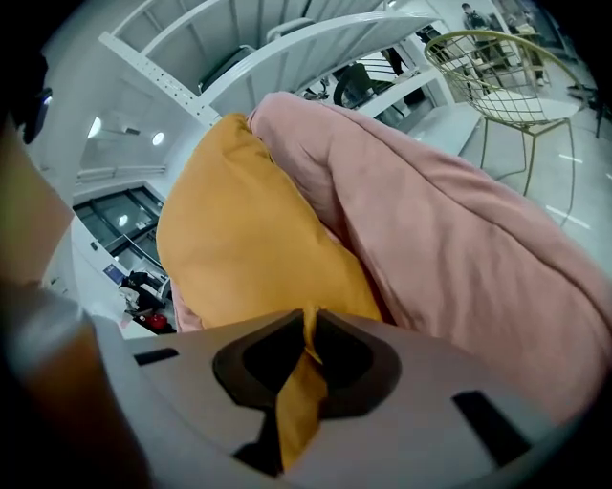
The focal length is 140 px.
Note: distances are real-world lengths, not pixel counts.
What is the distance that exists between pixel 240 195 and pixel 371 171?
15.8 cm

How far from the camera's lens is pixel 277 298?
161mm

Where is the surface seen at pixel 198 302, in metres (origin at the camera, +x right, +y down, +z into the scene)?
(-0.202, 0.108, 0.206)

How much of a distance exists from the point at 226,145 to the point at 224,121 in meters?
0.083

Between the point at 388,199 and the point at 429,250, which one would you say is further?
the point at 388,199

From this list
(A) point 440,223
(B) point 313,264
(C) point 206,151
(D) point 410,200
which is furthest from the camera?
(C) point 206,151

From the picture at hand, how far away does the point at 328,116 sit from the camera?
0.171 m

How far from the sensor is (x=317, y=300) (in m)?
0.158

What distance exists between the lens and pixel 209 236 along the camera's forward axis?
0.180m

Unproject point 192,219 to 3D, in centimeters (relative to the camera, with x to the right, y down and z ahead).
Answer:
(-19.2, -3.6, 19.2)

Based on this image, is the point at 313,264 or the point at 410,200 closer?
the point at 410,200

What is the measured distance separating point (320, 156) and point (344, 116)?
0.218ft

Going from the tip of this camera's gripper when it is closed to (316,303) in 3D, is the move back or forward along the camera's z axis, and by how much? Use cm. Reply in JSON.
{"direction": "forward", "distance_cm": 5.1}

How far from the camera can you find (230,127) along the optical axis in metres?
0.198

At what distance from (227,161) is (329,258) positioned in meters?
0.203

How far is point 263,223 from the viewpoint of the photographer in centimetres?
16.6

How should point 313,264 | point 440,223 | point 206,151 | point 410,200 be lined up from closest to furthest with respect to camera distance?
point 440,223 → point 410,200 → point 313,264 → point 206,151

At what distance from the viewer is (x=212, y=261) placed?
18.1 centimetres

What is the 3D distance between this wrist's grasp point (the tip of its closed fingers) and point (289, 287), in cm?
5.7

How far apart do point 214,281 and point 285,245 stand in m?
0.125

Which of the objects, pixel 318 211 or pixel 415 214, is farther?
pixel 318 211

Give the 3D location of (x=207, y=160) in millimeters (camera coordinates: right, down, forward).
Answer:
(-175, -134, 190)

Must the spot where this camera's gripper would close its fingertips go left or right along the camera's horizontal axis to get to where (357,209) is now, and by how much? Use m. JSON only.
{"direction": "right", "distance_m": 0.055}

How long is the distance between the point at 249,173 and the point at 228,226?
78 millimetres

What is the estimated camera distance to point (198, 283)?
19.8 centimetres

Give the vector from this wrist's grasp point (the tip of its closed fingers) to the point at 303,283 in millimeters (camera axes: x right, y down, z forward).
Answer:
(-3, -5, 54)

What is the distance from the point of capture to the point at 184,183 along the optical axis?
204mm
